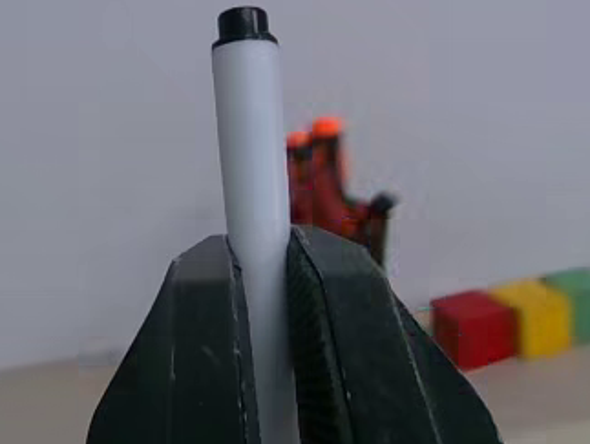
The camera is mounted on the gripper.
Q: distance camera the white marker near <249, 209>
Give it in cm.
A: 9.3 cm
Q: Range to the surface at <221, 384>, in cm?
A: 6.6 cm
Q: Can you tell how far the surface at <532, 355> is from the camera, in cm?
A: 53.8 cm
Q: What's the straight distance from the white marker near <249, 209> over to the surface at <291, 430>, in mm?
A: 28 mm
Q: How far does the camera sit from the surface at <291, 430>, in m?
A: 0.091 m
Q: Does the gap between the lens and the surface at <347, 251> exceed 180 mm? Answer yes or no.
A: No
